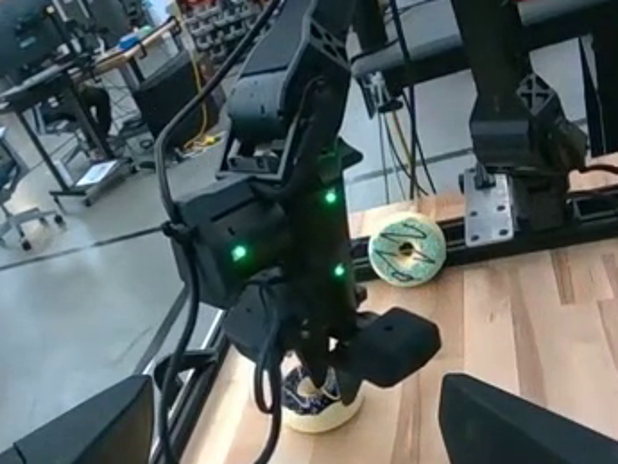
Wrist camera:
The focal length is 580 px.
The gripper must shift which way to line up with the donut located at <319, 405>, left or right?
The side of the gripper that the donut located at <319, 405> is on is the right.

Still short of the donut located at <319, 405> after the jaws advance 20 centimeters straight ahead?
yes

